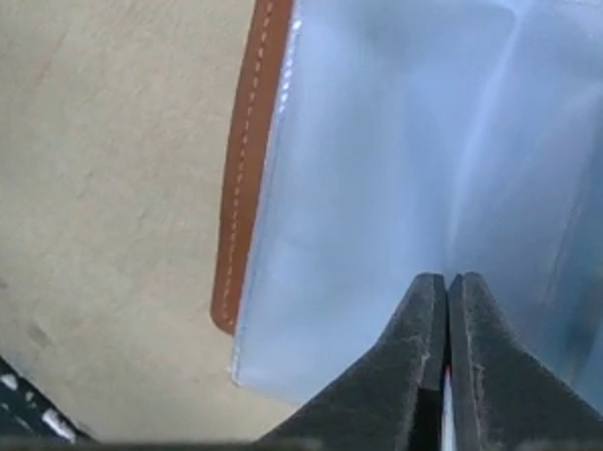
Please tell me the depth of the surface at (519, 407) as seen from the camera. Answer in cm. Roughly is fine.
9 cm
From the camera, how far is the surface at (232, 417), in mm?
221 mm
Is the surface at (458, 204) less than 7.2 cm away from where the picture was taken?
No
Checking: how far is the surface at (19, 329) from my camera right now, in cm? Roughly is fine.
27 cm
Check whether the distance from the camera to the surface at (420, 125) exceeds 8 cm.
Yes
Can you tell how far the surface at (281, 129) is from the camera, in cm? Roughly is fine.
18 cm
